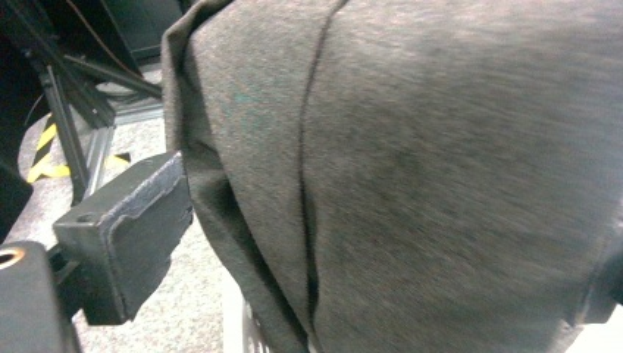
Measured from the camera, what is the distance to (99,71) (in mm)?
1120

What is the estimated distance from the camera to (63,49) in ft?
3.44

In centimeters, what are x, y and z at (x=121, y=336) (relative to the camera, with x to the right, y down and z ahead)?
(-46.3, 38.7, 76.9)

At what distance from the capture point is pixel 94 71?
3.651ft

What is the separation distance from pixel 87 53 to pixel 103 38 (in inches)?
3.05

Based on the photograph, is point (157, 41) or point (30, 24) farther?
point (157, 41)

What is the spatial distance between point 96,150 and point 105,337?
0.68 meters

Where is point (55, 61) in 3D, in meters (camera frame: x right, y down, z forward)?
(-0.804, -0.363, 0.991)

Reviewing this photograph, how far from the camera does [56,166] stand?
1116 mm

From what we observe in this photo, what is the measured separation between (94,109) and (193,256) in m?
0.73

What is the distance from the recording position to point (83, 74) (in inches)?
43.66

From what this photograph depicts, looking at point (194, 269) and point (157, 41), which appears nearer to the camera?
point (194, 269)

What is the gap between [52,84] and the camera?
1002 mm

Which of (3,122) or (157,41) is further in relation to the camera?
(157,41)

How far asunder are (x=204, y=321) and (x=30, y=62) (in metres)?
0.98

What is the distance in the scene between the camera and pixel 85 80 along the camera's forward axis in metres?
1.13

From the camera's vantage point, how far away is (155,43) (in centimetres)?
134.3

